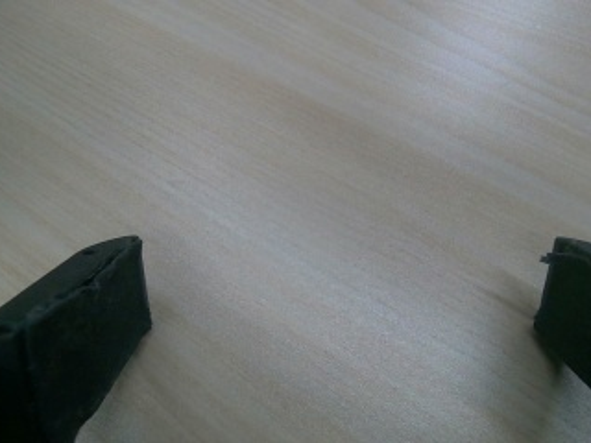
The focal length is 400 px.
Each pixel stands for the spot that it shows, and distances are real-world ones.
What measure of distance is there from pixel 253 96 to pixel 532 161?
0.289ft

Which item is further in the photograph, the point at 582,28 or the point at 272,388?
the point at 582,28

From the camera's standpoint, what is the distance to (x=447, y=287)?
101 millimetres

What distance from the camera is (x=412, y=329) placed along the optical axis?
0.097 meters

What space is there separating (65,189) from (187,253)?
42 mm

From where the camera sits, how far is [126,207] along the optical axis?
113mm

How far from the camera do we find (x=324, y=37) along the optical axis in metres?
0.142

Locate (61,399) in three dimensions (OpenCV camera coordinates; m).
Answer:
(-0.035, 0.027, 0.061)

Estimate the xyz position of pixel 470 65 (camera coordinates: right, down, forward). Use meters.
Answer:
(0.060, -0.053, 0.135)

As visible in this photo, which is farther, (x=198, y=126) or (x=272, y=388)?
(x=198, y=126)

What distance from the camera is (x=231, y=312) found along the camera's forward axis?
0.326 feet

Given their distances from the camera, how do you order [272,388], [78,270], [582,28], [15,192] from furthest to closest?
1. [582,28]
2. [15,192]
3. [272,388]
4. [78,270]

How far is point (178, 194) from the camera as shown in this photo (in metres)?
0.114

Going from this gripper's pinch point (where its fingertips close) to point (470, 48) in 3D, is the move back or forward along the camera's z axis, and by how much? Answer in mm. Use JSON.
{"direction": "forward", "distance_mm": 27}

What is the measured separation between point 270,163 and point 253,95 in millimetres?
27

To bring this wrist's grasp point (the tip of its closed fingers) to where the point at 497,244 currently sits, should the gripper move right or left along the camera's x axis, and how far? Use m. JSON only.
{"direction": "right", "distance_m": 0.043}

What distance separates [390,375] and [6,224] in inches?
4.29

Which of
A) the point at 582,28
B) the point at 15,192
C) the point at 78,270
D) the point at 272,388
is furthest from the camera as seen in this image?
the point at 582,28

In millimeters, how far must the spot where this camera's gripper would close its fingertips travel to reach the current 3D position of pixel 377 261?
13

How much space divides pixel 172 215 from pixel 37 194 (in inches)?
1.58

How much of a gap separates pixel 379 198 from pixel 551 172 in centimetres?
5.2

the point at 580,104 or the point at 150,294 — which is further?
the point at 580,104

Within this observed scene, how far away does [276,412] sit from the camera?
0.293ft

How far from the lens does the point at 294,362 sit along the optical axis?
94mm

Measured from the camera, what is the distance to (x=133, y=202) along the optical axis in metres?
0.114

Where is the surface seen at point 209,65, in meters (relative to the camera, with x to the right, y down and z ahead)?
(-0.029, -0.053, 0.137)

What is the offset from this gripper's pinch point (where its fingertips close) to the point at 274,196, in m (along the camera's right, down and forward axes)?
(-0.017, -0.013, 0.002)
